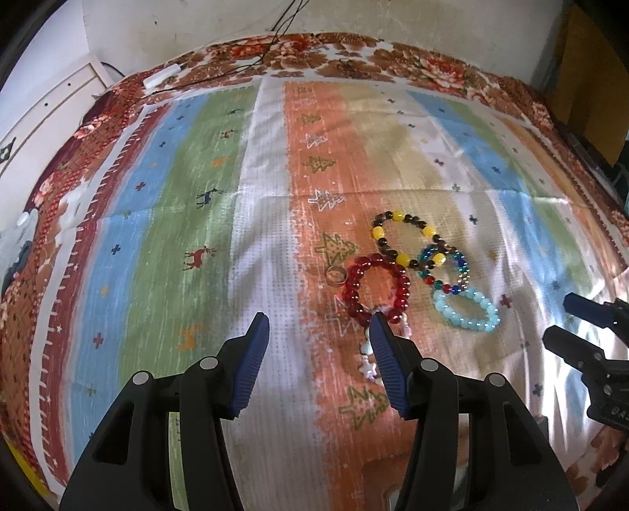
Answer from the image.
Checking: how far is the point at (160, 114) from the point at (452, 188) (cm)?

63.3

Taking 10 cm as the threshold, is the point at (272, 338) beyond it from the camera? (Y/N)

Y

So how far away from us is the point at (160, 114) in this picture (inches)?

16.1

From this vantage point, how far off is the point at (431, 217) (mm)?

267

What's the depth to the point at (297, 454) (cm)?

14.0

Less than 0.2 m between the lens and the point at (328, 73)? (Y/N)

N

